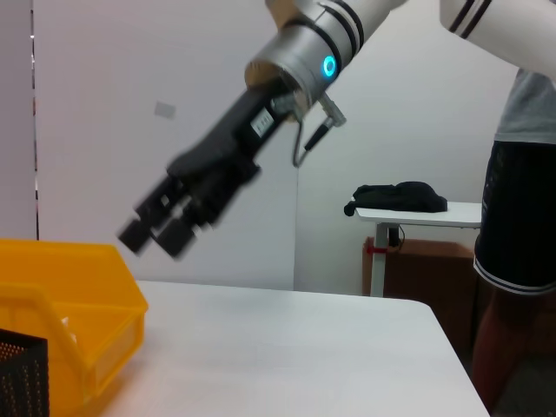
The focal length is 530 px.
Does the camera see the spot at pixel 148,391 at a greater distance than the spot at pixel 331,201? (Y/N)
N

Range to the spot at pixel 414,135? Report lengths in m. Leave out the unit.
2.65

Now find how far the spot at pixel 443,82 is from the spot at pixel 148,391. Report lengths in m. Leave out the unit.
2.46

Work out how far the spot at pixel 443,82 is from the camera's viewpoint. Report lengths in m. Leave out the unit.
2.61

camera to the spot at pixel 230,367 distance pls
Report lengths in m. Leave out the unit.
0.54

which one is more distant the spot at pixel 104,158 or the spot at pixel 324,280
spot at pixel 324,280

